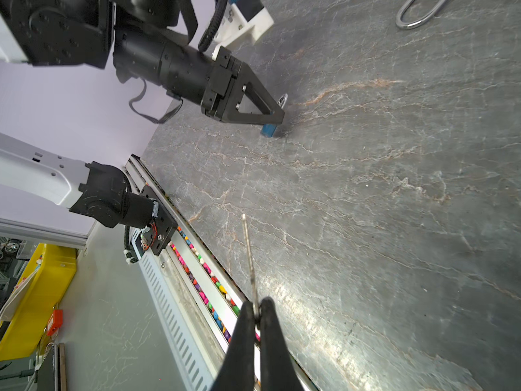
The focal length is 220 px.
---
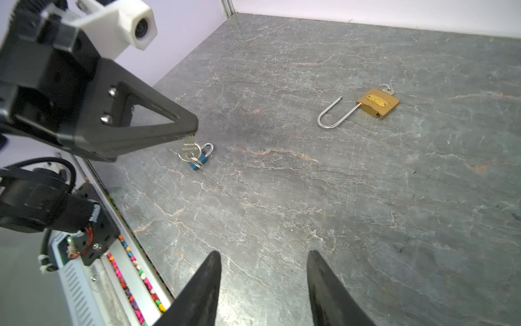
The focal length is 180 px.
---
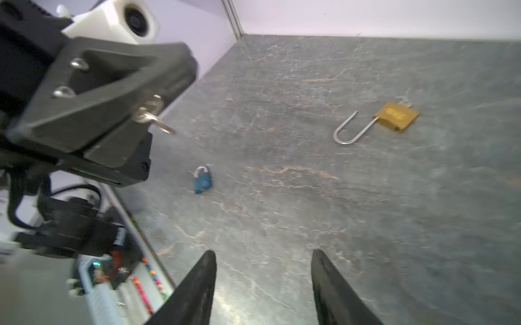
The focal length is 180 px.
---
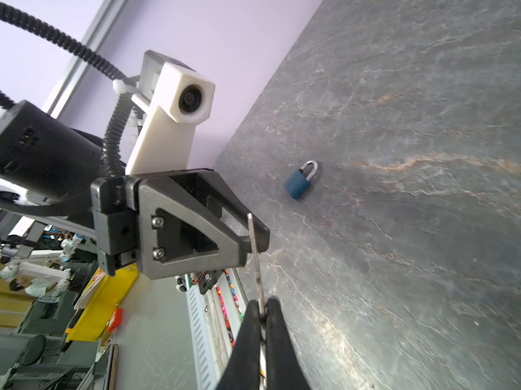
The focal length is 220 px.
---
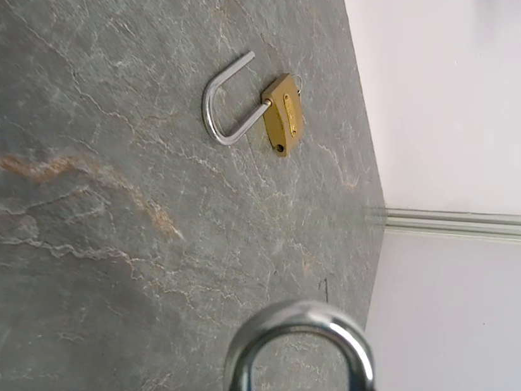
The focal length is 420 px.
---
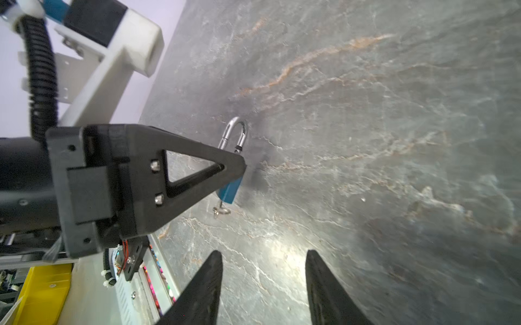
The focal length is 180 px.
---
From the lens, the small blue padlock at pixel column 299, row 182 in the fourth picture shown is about 13 in away.
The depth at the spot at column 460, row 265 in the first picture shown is 7 in.
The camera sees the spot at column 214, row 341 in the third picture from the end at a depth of 14 in.
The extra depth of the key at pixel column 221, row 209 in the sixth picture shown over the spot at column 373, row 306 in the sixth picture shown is 4 in.
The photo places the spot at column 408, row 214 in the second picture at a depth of 10 in.
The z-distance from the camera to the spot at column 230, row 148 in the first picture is 16 in.
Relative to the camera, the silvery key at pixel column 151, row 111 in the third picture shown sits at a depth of 4 in.
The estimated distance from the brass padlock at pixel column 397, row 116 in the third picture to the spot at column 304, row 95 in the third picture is 8 in.
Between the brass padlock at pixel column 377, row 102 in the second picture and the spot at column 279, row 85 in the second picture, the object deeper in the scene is the spot at column 279, row 85 in the second picture.
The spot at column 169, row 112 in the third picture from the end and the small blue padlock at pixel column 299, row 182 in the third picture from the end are 9 in apart.
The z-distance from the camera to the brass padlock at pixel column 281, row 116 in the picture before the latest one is 14 in.
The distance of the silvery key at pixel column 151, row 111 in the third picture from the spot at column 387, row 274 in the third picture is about 12 in.
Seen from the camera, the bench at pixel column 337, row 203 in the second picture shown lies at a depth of 11 in.
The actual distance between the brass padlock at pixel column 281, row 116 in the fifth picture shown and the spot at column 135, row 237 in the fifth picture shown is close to 7 in.
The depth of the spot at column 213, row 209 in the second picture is 13 in.
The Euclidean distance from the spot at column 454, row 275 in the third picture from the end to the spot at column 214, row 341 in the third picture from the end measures 13 in.
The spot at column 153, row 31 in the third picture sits 7 in from the camera.
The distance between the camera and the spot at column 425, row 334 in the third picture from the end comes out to 7 in.
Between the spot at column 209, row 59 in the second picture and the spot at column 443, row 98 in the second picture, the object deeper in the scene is the spot at column 209, row 59 in the second picture.
